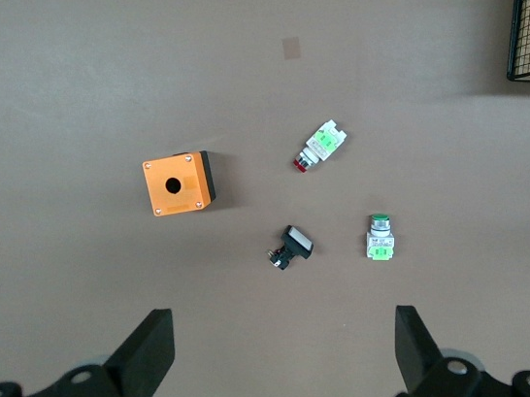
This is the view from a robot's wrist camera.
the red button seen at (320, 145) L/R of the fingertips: Right.
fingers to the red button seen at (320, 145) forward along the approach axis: 38 cm.
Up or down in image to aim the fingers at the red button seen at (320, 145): Up.
